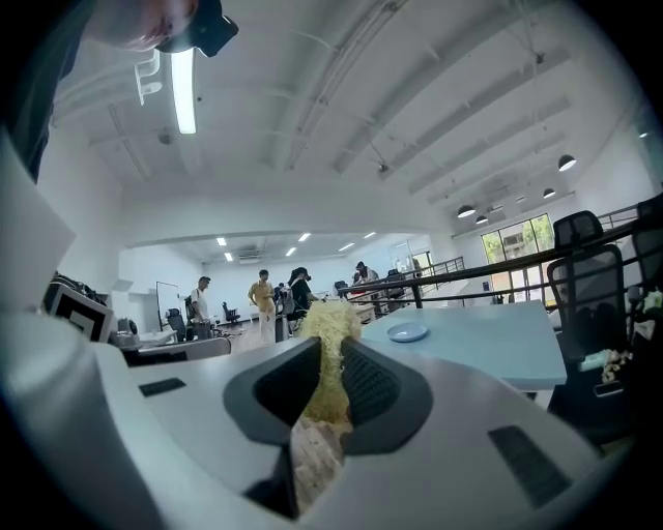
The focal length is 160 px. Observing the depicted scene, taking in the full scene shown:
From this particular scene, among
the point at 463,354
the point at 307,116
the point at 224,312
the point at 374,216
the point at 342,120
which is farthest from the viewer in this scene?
the point at 224,312

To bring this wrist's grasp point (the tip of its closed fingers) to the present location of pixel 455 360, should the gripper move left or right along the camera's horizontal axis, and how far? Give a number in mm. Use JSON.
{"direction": "right", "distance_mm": 479}

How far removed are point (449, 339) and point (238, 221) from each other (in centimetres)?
268.0

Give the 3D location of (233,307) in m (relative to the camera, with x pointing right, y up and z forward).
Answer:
(-3.831, -1.919, 5.353)

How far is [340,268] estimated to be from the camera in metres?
5.960

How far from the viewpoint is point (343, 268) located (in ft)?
19.657

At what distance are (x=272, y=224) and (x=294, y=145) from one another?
53.31 inches

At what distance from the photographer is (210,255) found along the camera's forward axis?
5236mm

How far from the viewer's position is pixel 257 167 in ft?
8.064

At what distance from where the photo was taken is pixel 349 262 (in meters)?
6.089

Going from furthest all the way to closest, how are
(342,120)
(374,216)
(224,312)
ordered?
(224,312) > (374,216) > (342,120)

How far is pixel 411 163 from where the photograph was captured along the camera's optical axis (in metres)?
3.373

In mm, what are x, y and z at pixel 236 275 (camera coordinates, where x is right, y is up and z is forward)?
(-3817, -680, 5681)

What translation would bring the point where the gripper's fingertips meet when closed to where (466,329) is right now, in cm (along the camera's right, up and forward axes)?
(72.7, -32.5, 52.4)

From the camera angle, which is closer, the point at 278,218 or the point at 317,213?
the point at 278,218

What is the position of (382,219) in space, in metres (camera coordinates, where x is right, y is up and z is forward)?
(1.313, 1.003, 3.811)

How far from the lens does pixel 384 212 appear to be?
392.2cm

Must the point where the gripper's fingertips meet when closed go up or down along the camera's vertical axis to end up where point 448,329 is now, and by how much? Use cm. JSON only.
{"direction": "down", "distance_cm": 35.1}

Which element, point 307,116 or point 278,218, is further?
point 278,218

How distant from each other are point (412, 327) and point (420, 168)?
444.4cm

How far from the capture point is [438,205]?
5.328 metres

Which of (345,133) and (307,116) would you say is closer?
(307,116)

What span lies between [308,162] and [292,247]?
3455mm

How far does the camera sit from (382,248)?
5.745 m

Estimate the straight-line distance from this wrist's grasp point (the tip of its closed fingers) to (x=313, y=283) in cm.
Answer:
560.2

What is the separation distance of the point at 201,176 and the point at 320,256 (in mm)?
4464

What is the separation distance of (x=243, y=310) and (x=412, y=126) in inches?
299.09
